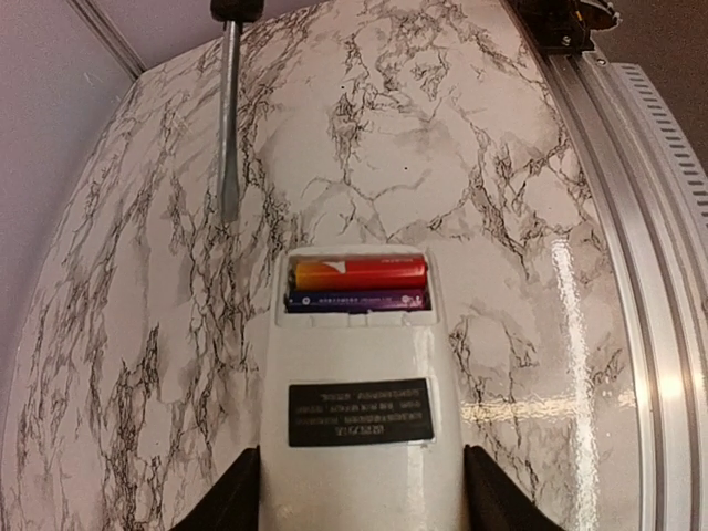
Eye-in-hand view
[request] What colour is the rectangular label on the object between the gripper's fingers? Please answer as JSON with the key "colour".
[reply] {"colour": "black"}
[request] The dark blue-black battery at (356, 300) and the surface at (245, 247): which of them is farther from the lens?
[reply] the surface at (245, 247)
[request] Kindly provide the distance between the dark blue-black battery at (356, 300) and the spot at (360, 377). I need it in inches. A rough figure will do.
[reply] approx. 1 inch
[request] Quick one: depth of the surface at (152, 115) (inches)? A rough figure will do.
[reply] approx. 20 inches
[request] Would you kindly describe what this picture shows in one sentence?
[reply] A white device with two batteries in its open compartment sits between black gripper fingers above a marble-patterned surface, with a screwdriver-like tool behind it and metal railing to the right.
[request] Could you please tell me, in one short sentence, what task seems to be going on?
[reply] The gripper seems to be handling a white device with an open battery compartment, perhaps to fit or remove its batteries.
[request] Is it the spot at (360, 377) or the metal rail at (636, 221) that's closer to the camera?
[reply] the spot at (360, 377)
